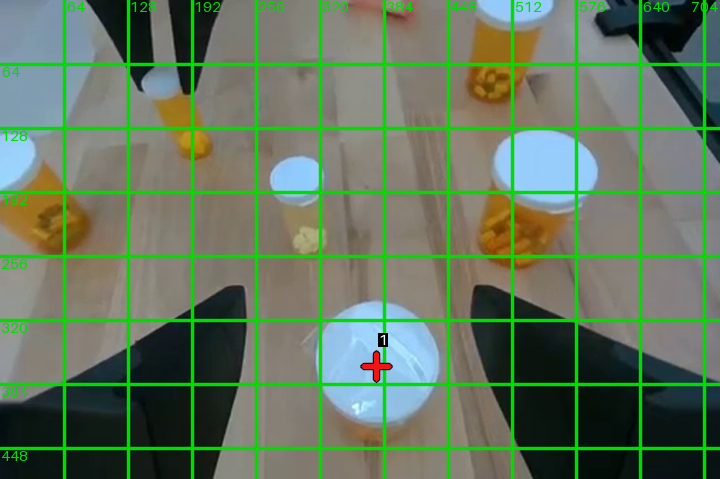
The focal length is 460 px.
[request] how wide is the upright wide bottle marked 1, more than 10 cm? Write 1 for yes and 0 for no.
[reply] 0
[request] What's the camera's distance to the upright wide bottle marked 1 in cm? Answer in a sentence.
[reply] I'd say 16.4 cm.
